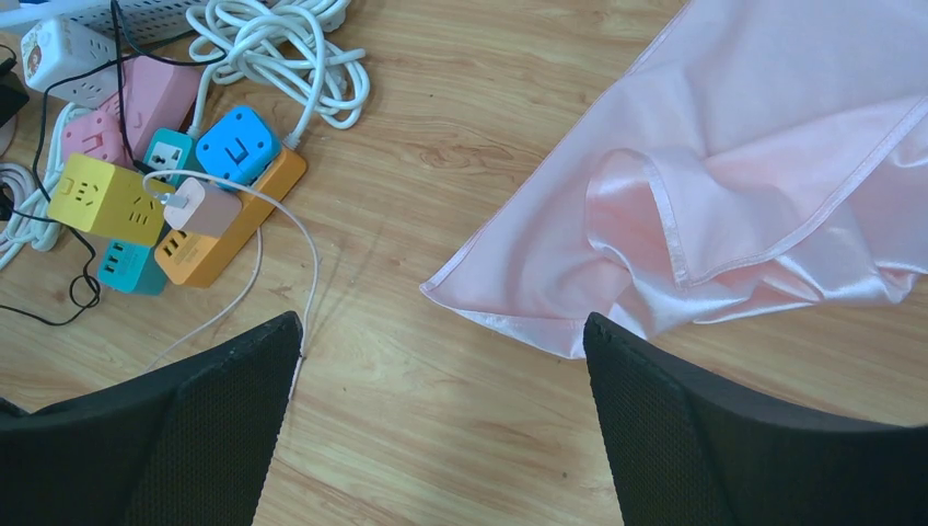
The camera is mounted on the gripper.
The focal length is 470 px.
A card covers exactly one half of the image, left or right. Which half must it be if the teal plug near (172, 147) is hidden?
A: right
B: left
B
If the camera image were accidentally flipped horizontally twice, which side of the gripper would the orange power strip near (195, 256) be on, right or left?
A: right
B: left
B
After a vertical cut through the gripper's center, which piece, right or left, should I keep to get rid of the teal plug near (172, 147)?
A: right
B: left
A
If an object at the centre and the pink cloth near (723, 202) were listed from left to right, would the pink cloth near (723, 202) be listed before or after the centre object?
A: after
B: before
A
